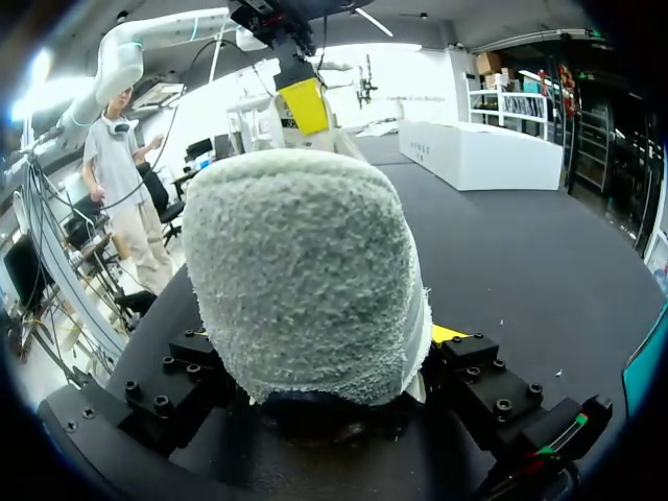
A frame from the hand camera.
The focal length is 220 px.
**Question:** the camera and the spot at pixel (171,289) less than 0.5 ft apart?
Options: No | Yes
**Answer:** No

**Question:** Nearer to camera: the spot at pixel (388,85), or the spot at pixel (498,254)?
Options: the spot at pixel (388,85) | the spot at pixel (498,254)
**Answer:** the spot at pixel (498,254)

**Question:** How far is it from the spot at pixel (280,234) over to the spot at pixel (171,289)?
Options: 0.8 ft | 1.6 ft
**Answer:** 0.8 ft

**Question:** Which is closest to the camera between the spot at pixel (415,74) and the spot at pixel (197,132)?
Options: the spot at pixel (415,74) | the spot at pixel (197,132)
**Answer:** the spot at pixel (415,74)

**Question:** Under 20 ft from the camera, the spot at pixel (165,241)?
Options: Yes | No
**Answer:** Yes

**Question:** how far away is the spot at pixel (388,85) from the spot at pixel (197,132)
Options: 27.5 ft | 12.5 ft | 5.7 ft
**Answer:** 12.5 ft

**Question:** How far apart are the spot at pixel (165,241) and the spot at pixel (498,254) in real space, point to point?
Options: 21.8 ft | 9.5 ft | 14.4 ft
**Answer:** 9.5 ft

